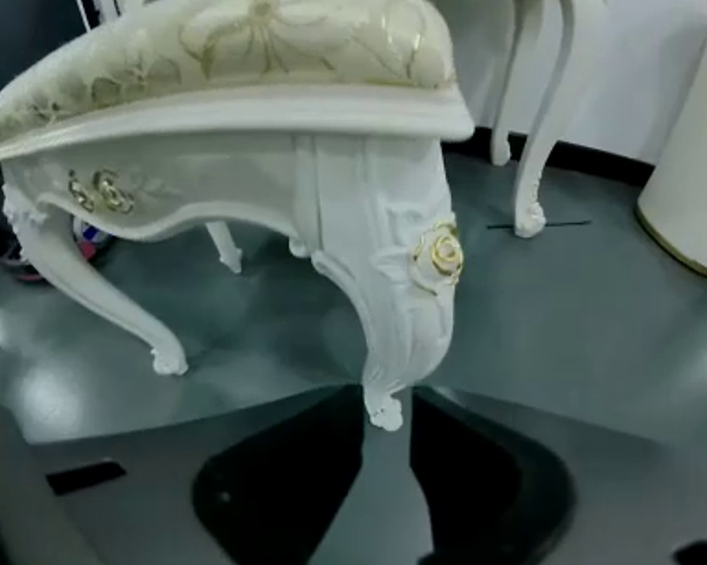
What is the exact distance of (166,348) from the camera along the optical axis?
1.316ft

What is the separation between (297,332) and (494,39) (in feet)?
2.838

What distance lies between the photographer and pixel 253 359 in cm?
47.6

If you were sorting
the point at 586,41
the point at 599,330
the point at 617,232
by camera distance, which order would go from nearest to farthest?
the point at 586,41 → the point at 599,330 → the point at 617,232

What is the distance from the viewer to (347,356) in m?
0.468

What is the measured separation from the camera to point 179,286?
56.7 cm

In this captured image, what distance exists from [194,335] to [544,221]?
0.812 meters

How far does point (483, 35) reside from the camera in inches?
20.42

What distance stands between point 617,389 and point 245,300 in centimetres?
73.4

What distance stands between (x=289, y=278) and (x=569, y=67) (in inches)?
26.65

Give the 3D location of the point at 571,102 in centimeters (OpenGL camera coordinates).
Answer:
(41.0, 33.8, -36.9)

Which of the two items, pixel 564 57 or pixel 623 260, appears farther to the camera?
pixel 623 260

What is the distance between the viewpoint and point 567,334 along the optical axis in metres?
0.447

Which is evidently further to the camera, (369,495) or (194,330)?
(194,330)

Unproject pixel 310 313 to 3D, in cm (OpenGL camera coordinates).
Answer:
(-8.1, -5.8, -51.8)

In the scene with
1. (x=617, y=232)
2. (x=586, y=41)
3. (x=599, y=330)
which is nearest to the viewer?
(x=586, y=41)

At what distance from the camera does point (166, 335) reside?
15.41 inches

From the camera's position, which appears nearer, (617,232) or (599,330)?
(599,330)

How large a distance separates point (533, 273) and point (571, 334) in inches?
6.01

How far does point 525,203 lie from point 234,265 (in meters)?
0.658

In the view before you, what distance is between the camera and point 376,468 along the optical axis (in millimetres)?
369

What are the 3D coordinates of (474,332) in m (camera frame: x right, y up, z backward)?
(0.217, -0.093, -0.475)

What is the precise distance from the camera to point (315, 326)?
0.503 m
